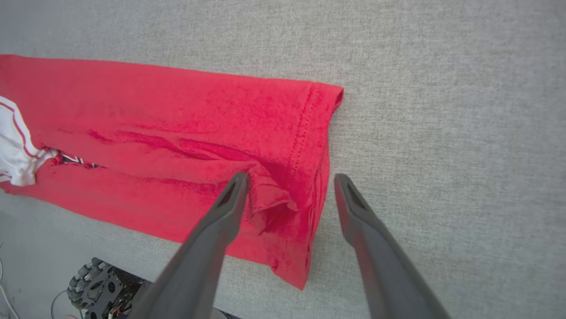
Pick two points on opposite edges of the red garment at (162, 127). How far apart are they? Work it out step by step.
Physical size ≈ 13.9 cm
Edges: (145, 232), (172, 68)
Apparent size = √((172 − 145)² + (232 − 68)²) = 166 px
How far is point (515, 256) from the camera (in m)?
0.111
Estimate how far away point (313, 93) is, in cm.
12.5
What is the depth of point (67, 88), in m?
0.194
